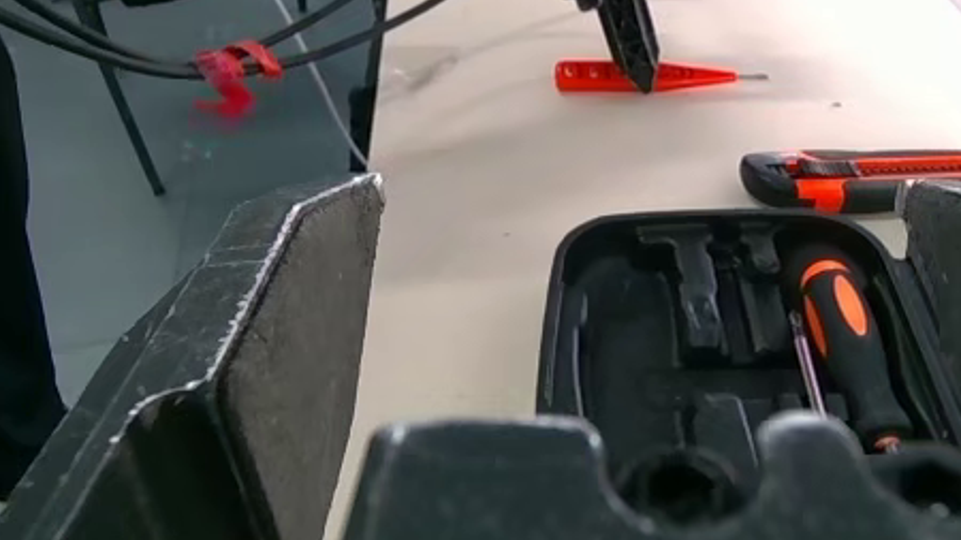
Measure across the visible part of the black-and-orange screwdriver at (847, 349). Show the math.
True size ≈ 2.2 cm
Edge pixels: (822, 360), (880, 336)
Size in the image = √((880 − 822)² + (360 − 336)²) = 63 px
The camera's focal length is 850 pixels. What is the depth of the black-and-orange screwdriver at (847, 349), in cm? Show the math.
Distance = focal length × true size / size in the image = 850 × 2.2 / 63 = 29.7 cm
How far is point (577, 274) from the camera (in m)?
0.343
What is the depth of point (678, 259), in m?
0.343
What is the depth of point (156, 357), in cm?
6.1
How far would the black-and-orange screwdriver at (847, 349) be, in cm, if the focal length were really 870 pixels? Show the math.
Distance = focal length × true size / size in the image = 870 × 2.2 / 63 = 30.4 cm
